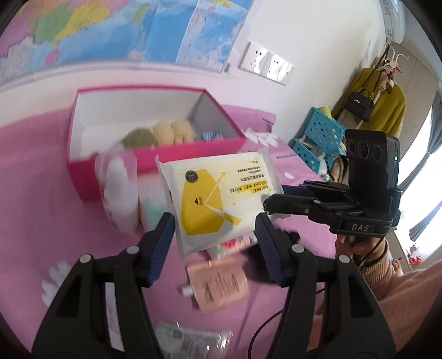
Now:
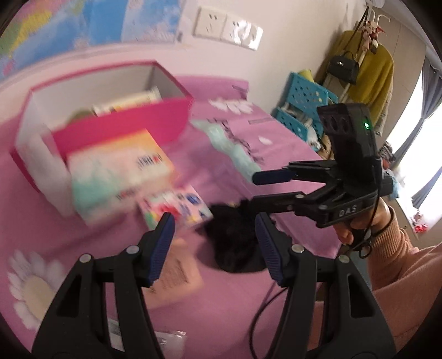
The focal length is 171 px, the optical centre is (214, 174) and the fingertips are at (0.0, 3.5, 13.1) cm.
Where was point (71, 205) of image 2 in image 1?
[136, 227]
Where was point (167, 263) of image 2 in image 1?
[226, 276]
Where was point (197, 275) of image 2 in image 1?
[245, 286]
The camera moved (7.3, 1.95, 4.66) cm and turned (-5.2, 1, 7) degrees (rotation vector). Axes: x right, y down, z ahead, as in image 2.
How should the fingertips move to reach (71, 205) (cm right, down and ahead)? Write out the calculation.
In image 1: (136, 227)
Lens distortion: too large to triangulate
Depth by eye ≈ 14.9 cm
Right of the camera ≈ -17.2 cm
Down from the camera ≈ 3.8 cm
Offset = (right, down, depth) - fingertips = (-17.2, 3.8, 14.9) - (0.0, 3.5, 13.1) = (-17.2, 0.3, 1.8) cm
Would the fingertips close on that exact spot? no
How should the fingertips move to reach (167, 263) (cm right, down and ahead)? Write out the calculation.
In image 1: (226, 276)
Lens distortion: too large to triangulate
Depth by eye ≈ 15.5 cm
Right of the camera ≈ -4.8 cm
Down from the camera ≈ 9.2 cm
Offset = (right, down, depth) - fingertips = (-4.8, 9.2, 15.5) - (0.0, 3.5, 13.1) = (-4.8, 5.7, 2.4) cm
Would the fingertips close on that exact spot? no
